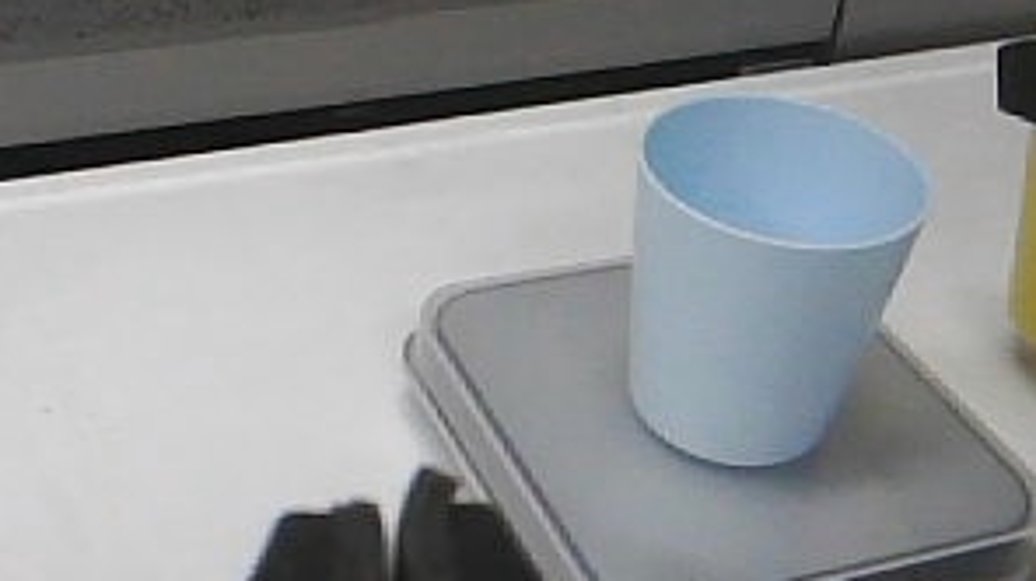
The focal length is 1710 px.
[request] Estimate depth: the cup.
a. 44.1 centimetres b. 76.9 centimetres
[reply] a. 44.1 centimetres
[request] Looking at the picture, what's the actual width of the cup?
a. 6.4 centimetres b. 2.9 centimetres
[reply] a. 6.4 centimetres
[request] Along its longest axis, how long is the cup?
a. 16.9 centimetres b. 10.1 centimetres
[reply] b. 10.1 centimetres
